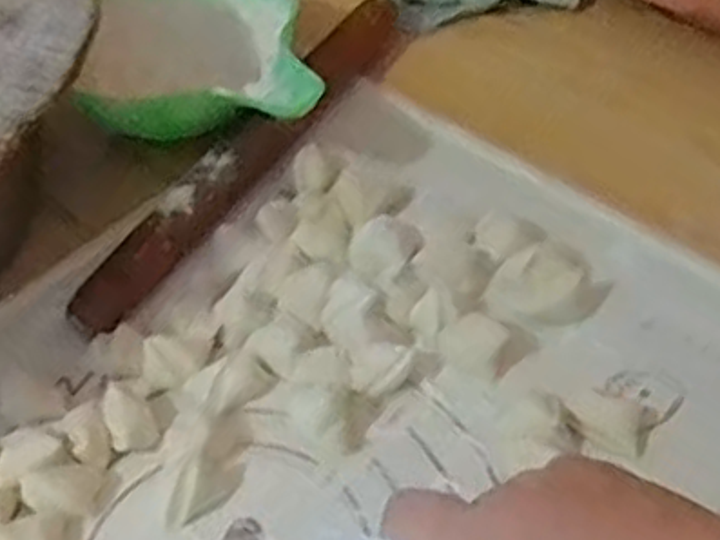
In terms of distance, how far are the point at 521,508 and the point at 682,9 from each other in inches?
15.79

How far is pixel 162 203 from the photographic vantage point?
0.555m

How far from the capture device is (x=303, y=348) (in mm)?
505

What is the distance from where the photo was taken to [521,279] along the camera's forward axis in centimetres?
52.7

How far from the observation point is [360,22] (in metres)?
0.688

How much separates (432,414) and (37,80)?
0.744 ft

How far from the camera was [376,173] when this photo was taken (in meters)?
0.595

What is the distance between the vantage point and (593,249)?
0.533 m

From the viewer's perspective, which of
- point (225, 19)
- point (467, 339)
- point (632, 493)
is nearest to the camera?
point (632, 493)

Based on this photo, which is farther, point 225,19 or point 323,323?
point 225,19

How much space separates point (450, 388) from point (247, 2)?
0.289 m

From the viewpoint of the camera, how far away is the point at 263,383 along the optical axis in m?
0.500

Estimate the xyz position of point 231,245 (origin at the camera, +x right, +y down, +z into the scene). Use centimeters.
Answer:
(-6.5, -1.3, 54.8)

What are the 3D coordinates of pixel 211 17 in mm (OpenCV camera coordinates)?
(-91, -154, 654)

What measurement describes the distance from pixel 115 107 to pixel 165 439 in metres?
0.184

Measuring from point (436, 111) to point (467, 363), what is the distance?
201 mm

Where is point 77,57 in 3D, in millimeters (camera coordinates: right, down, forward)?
(-127, -96, 484)

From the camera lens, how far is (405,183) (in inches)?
23.32

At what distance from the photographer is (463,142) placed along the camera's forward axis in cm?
61.0

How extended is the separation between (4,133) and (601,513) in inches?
11.16

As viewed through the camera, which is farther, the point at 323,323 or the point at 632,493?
the point at 323,323

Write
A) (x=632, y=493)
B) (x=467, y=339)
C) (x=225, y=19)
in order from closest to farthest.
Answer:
(x=632, y=493), (x=467, y=339), (x=225, y=19)
